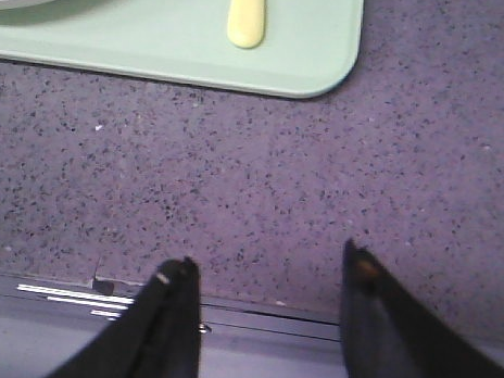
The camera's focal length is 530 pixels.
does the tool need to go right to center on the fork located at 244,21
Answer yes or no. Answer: No.
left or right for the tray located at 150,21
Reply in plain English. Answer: Confirmed: left.
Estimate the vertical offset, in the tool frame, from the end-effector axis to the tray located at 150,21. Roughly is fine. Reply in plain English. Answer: Move 1 in up.
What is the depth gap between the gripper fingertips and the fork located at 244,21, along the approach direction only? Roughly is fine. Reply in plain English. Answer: Approx. 9 in.
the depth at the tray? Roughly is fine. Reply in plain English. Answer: Close to 13 in.
